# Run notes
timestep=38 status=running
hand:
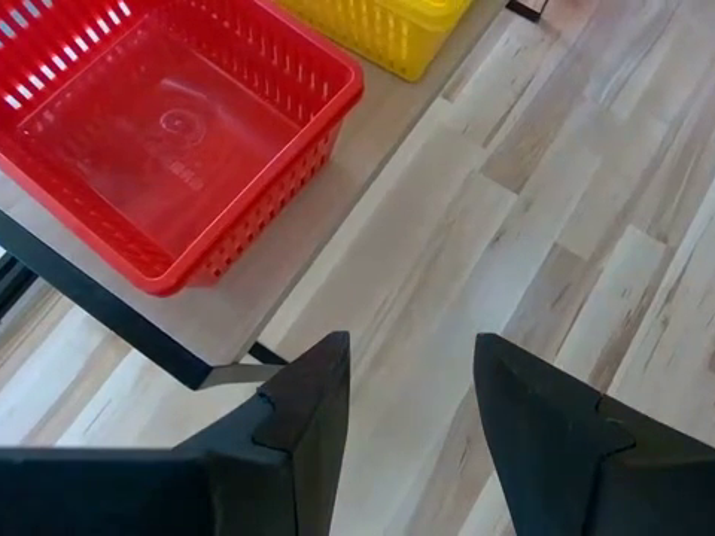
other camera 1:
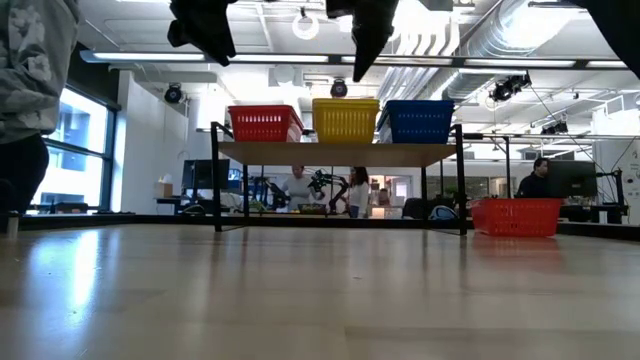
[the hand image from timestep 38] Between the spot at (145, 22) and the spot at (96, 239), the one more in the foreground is the spot at (96, 239).
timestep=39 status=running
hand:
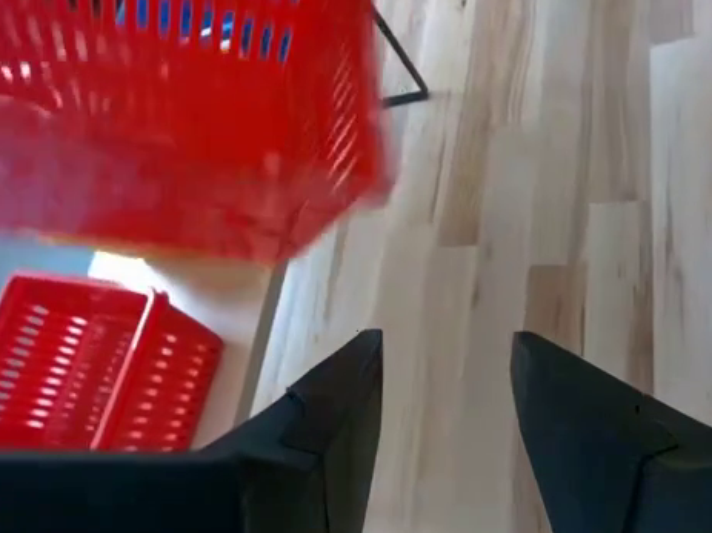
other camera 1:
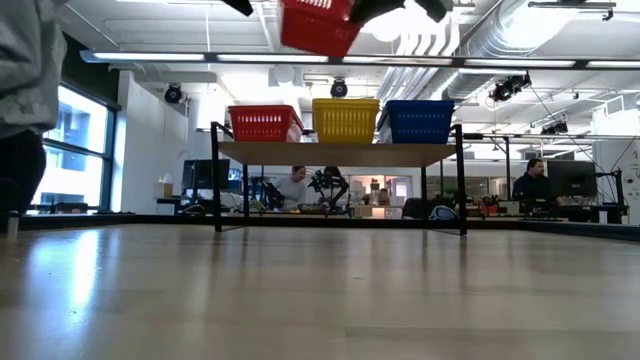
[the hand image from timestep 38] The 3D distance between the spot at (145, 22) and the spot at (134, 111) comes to 2.0 inches.
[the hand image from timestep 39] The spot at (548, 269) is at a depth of 14.5 inches.
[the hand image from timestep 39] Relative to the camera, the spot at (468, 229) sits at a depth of 16.6 inches.
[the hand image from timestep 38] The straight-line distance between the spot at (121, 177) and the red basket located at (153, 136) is 1.0 inches.
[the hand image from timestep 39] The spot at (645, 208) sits 13.6 inches from the camera.
